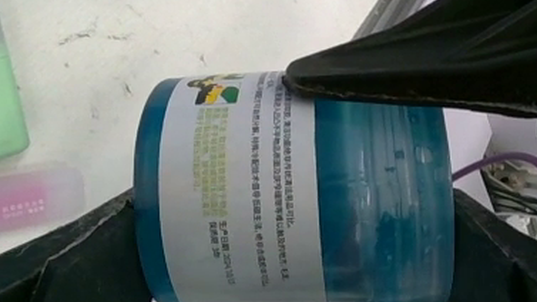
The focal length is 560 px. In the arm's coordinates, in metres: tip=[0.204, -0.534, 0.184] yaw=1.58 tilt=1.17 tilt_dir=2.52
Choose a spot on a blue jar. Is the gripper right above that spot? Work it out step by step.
Blue jar: pixel (379, 164)
Spot straight below the gripper: (16, 163)
Offset right in the image ≈ -0.011 m, after correcting for the viewing angle (in raw pixels, the point is right of the landing spot)
Offset up in the image ≈ 0.011 m
Image right, in the arm's axes = (cos(yaw), sin(yaw)) = (cos(1.58), sin(1.58)) = (-0.009, 1.000)
Image up, in the arm's axes = (-sin(yaw), cos(yaw)) = (-1.000, -0.009)
Move = offset right · image right + offset up · image up = -0.011 · (-0.009, 1.000) + 0.011 · (-1.000, -0.009) = (-0.011, -0.011) m
New position = tip + move = (0.204, -0.534) + (-0.011, -0.011) = (0.193, -0.545) m
Distance to move = √((-0.011)² + (-0.011)²) = 0.016 m
Lined up (within 0.02 m)? 0.016 < 0.02, so yes
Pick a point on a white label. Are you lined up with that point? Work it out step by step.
White label: pixel (237, 144)
Spot straight below the gripper: (16, 163)
Offset right in the image ≈ -0.027 m, after correcting for the viewing angle (in raw pixels, the point is right of the landing spot)
Offset up in the image ≈ 0.015 m
Image right, in the arm's axes = (cos(yaw), sin(yaw)) = (cos(1.58), sin(1.58)) = (-0.009, 1.000)
Image up, in the arm's axes = (-sin(yaw), cos(yaw)) = (-1.000, -0.009)
Move = offset right · image right + offset up · image up = -0.027 · (-0.009, 1.000) + 0.015 · (-1.000, -0.009) = (-0.015, -0.027) m
New position = tip + move = (0.204, -0.534) + (-0.015, -0.027) = (0.189, -0.561) m
Distance to move = √((-0.015)² + (-0.027)²) = 0.031 m
Lined up (within 0.02 m)? 0.031 ≥ 0.02, so no
